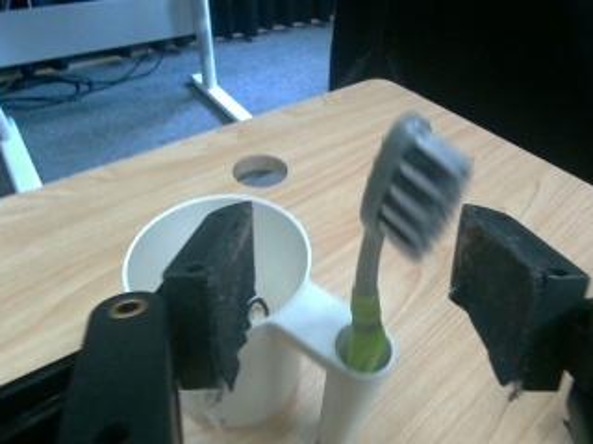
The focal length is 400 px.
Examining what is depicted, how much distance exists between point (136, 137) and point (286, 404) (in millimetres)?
1449

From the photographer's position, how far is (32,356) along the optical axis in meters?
0.24

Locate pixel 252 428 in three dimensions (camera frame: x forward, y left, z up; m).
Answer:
(0.209, 0.022, -0.107)

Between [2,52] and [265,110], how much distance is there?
34.20 inches

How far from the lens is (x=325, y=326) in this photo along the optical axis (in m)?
0.14

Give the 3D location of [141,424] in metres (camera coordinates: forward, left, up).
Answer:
(0.049, 0.018, -0.024)

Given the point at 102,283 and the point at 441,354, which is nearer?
the point at 441,354

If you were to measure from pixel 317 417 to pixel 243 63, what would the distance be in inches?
79.30

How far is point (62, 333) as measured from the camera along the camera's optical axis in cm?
24.6

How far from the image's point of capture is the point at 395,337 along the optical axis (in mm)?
250

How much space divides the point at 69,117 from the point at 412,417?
171.0cm

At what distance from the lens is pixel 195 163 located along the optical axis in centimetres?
37.4

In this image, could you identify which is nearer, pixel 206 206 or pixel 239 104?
pixel 206 206

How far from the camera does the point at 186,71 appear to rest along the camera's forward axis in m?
1.90

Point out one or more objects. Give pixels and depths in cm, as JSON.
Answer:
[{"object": "white cup-shaped toothbrush holder", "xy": [280, 261], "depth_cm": 20.0}, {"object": "narrow side tube", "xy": [353, 380], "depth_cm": 13.3}]

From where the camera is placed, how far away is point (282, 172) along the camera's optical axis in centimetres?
38.3

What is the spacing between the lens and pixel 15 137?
137.0 cm

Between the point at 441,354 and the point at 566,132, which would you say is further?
the point at 566,132
